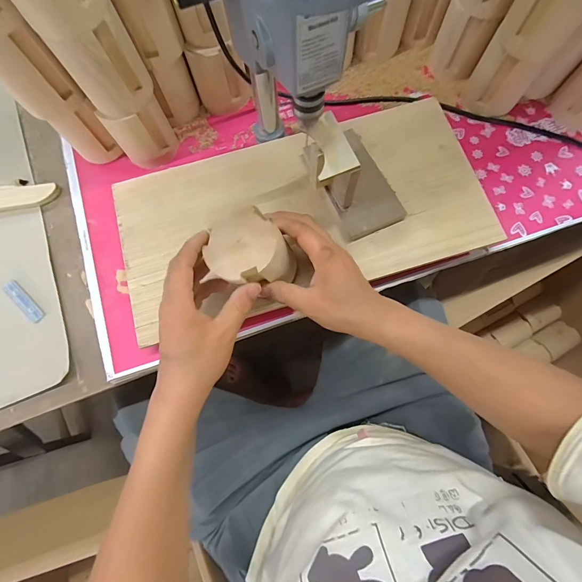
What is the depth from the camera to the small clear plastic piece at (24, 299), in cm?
46.1
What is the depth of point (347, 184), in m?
0.354
